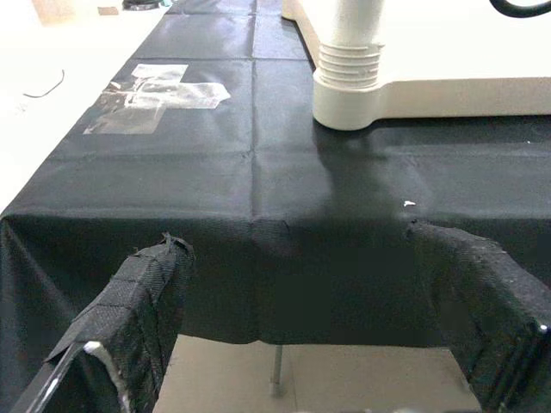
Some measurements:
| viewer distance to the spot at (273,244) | 22.1 centimeters |
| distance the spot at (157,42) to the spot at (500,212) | 45.4 centimeters |
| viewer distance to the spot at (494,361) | 6.7 centimeters |
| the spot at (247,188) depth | 24.1 centimeters |
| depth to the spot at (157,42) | 47.1 centimeters |
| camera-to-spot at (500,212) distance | 22.1 centimeters |
